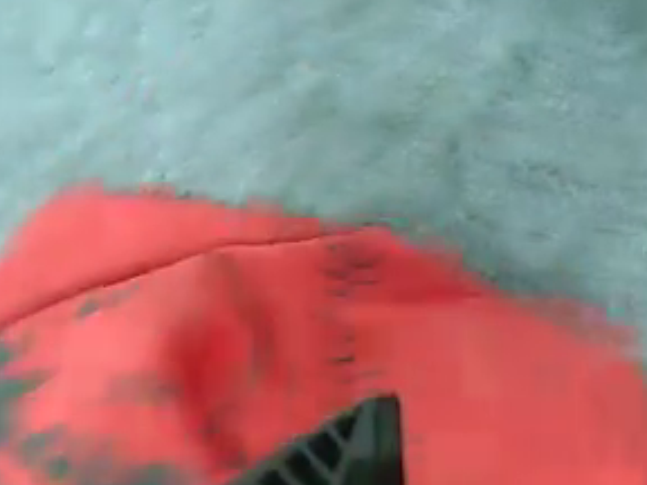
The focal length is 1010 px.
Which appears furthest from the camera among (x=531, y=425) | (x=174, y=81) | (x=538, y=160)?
(x=174, y=81)

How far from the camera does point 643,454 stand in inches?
11.10

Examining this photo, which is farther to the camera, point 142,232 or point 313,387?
point 142,232

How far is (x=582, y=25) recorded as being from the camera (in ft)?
1.100

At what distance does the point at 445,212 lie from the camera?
0.327 meters

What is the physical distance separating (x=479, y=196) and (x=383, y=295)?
4.7 centimetres

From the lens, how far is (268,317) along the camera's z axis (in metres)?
0.310

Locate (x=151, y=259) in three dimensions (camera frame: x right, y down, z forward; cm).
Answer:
(-5.6, 0.6, 34.6)

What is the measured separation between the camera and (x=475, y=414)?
29.5cm

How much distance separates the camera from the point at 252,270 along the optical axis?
1.033 ft

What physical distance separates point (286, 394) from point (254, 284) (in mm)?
35

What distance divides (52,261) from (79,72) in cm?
7.5

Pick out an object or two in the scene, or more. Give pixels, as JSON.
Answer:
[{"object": "red shirt", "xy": [174, 434]}]

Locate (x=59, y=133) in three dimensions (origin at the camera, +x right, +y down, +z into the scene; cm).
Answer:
(-9.3, -3.9, 37.8)

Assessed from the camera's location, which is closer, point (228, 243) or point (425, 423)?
point (425, 423)

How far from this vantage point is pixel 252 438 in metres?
0.296

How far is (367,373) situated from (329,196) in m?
0.067

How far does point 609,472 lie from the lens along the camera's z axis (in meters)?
0.282
